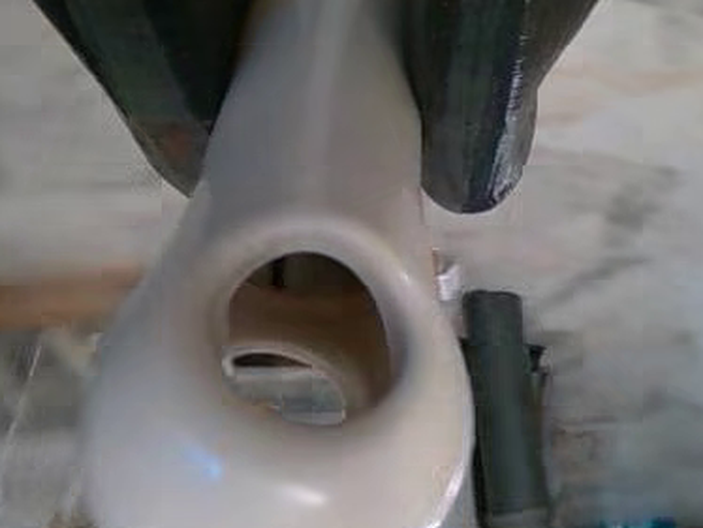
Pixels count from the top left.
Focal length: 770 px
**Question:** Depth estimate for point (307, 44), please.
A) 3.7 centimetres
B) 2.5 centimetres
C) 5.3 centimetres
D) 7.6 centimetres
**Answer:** D

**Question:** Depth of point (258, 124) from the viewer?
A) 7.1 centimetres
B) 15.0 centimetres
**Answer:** A

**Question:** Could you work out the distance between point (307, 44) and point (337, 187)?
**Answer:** 2.0 centimetres

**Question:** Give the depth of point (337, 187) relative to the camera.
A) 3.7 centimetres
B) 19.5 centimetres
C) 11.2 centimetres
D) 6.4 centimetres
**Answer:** D

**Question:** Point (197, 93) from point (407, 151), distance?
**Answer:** 2.3 centimetres

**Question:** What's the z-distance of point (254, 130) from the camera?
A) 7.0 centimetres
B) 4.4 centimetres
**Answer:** A

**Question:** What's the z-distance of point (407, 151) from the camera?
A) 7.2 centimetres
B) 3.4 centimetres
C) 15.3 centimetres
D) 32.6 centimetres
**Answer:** A

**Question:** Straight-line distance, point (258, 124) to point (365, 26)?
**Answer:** 1.6 centimetres

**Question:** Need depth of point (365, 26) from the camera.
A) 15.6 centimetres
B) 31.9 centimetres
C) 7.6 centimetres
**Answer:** C

